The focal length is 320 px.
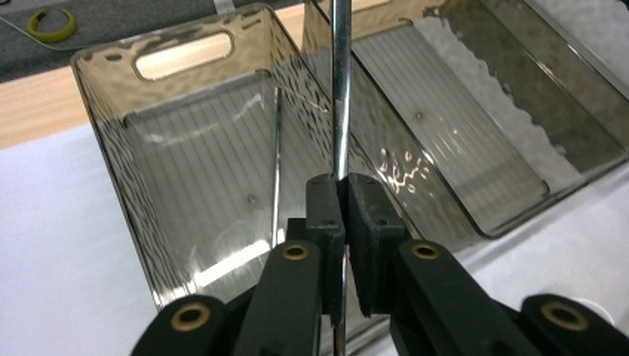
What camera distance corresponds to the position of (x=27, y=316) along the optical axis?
222 mm

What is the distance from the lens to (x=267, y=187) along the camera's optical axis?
28.1cm

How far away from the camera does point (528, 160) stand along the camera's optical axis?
31.8 cm

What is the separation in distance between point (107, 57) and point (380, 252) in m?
0.263

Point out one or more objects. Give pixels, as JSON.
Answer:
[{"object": "thin metal rod", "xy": [340, 89]}]

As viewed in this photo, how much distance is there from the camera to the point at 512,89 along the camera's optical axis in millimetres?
304

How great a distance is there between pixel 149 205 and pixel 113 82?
10.7cm

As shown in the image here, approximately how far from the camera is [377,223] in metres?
0.074

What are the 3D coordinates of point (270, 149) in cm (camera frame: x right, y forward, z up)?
(-3.9, 29.7, 2.6)

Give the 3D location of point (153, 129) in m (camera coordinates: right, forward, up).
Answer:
(-0.146, 0.292, 0.044)

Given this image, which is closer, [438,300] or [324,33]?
[438,300]

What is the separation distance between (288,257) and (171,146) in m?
0.257

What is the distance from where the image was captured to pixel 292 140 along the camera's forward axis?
30.2 centimetres

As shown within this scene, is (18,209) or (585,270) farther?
(585,270)

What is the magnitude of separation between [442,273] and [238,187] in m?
0.234

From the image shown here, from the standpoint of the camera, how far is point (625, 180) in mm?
327

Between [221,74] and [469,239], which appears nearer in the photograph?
[469,239]

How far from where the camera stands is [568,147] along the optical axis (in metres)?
0.278
